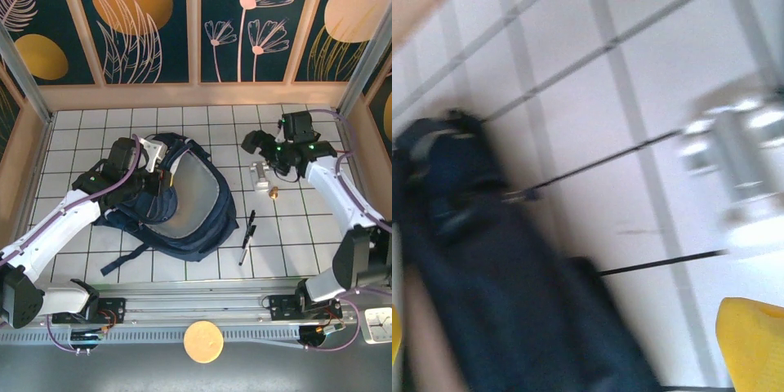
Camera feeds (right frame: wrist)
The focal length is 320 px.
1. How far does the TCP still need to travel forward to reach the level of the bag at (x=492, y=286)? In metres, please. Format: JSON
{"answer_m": 0.116}
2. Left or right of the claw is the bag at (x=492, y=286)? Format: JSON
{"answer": "left"}
